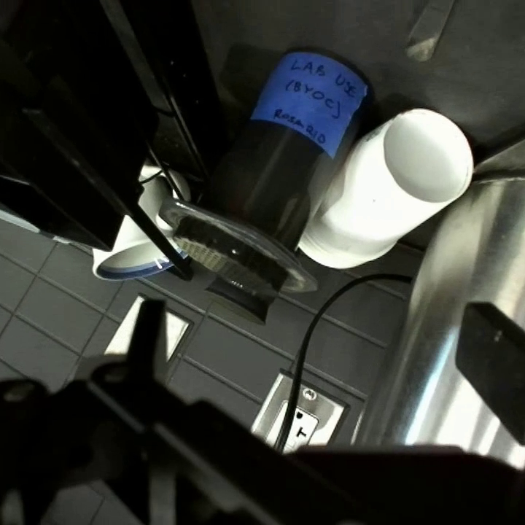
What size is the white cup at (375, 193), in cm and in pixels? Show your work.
Real span ~ 12.4 cm
Edges: (302, 250), (459, 130)
Span in the image = sqrt((459 - 302)**2 + (250 - 130)**2) = 198 px
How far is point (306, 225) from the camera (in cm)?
29.6
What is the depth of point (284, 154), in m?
0.282
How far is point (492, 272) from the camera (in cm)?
27.0
